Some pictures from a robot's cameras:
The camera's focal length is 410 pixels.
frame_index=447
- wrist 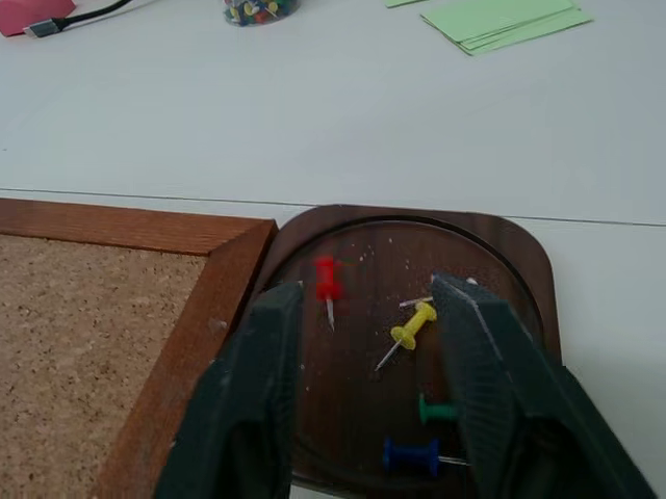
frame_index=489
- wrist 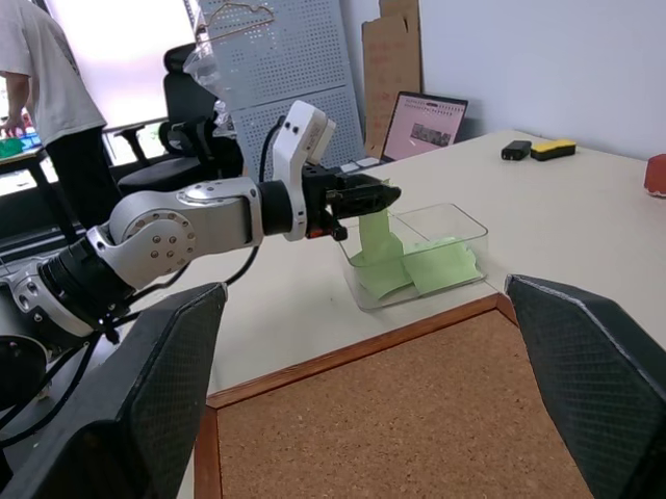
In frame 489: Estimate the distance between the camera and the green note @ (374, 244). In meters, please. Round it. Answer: 0.42 m
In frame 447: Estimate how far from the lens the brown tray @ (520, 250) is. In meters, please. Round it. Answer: 0.13 m
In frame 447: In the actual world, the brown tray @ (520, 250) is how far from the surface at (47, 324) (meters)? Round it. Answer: 0.16 m
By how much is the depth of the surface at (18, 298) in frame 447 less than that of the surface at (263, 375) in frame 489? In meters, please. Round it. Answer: 0.19 m
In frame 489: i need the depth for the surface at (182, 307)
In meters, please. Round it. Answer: 0.08 m
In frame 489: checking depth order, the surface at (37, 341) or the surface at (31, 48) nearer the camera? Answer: the surface at (37, 341)
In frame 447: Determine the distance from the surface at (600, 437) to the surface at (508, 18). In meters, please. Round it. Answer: 0.28 m
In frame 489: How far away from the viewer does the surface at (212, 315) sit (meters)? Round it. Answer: 0.09 m
